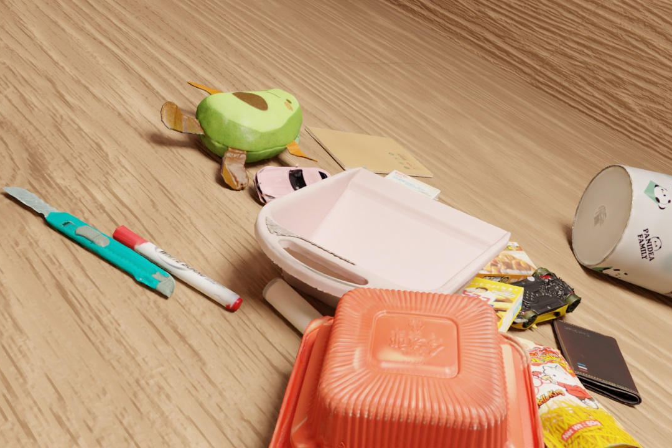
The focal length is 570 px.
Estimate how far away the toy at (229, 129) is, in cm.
82.9
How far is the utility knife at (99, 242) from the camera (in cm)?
54.5
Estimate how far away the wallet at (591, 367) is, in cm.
72.5
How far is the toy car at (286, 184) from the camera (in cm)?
76.7
